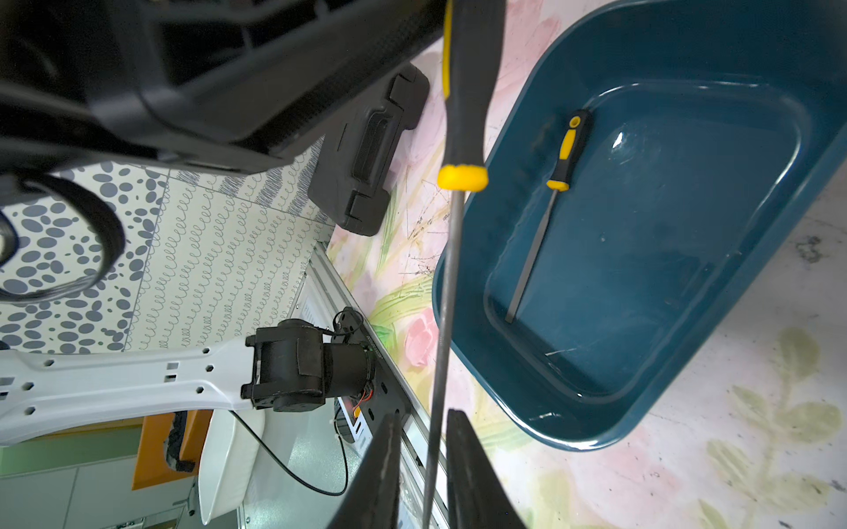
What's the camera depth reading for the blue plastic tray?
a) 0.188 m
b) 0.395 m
a
